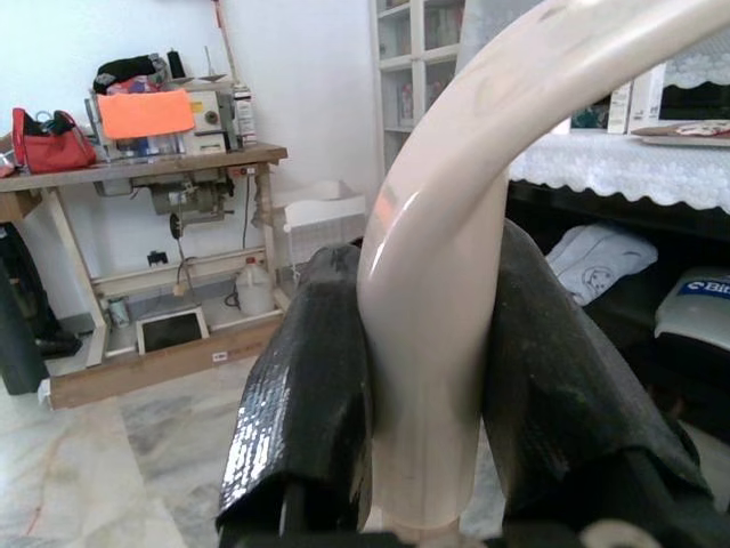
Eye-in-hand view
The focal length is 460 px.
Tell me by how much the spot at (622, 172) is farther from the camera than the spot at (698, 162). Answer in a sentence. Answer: Taking the spot at (698, 162) as the reference, the spot at (622, 172) is farther away by 11.3 cm.
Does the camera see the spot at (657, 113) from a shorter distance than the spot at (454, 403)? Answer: no
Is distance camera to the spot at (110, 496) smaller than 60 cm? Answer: no
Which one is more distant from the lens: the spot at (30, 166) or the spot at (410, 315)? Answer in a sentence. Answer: Checking the spot at (30, 166) against the spot at (410, 315), the farther from the camera turns out to be the spot at (30, 166).
